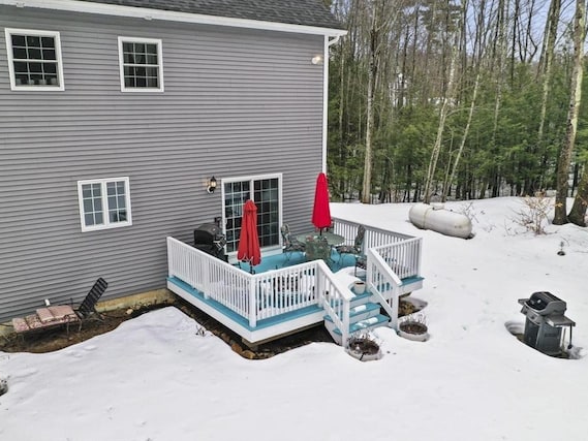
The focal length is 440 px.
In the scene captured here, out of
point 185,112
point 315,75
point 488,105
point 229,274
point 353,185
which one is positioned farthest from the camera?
point 353,185

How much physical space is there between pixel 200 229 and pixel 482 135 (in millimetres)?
15293

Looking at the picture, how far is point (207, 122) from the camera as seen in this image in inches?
363

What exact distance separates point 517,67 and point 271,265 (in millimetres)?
19488

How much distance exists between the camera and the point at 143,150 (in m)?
8.50

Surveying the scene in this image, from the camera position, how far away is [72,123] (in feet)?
25.2

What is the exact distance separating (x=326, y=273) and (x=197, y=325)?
2580 mm

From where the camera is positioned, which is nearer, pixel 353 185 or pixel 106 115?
pixel 106 115

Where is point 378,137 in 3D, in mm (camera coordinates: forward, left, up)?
(22373, -4291, 4193)

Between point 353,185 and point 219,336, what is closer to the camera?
point 219,336

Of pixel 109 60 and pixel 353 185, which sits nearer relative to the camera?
pixel 109 60

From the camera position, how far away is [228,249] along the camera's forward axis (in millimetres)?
9968

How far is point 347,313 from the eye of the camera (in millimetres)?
7017

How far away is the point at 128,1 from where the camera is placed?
7721 millimetres

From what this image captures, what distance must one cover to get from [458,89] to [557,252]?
1091 centimetres

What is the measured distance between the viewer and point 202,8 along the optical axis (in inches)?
337

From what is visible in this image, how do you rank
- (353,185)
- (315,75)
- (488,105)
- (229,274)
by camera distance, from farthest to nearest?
(353,185), (488,105), (315,75), (229,274)

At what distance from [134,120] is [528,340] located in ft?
26.4

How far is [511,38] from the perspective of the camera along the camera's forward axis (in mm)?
25017

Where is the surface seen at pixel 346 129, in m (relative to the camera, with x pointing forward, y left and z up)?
(23.69, -2.83, 4.89)

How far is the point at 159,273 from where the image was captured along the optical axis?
9.08 meters

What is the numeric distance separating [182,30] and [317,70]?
3.45m

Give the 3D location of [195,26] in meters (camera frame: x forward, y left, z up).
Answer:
(8.73, 1.97, 3.90)
